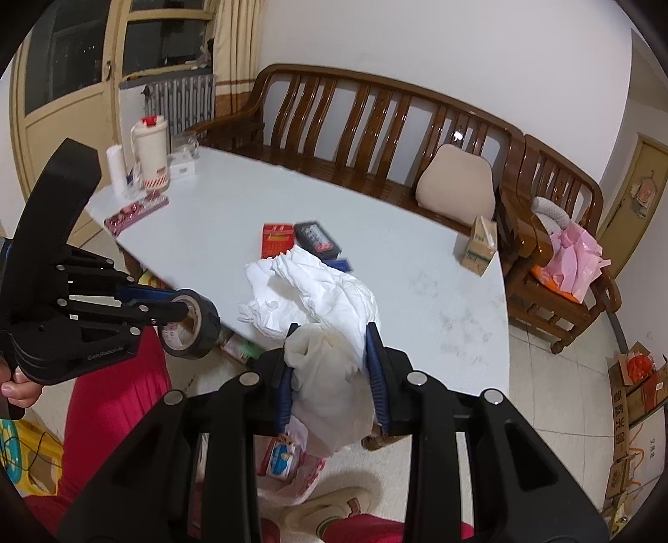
[request] Find the real distance, not the image one, between pixel (494,113) and pixel (188,410). Report lengths in mm.
[reply] 1624mm
[request] From where the camera sits, does pixel (188,410) lie nearer than pixel (542,341)?
[reply] Yep
[request] I need to know if pixel (497,305) is closer than 200mm to the camera.
[reply] Nope
[request] How far off is pixel (274,126) from whoever took this picture (mm)?
[reply] 1487mm
[request] Can you tell how far pixel (267,473) is from the camera (mm)?
[reply] 516mm
[request] Checking: how far is pixel (494,113) from my camera right now (mm)?
[reply] 1033mm
[request] Pixel (497,305) is how far from pixel (542,341) (mm)?
[reply] 1101mm
[request] Does the gap between the lens and pixel (340,424) exceed 200mm?
[reply] Nope
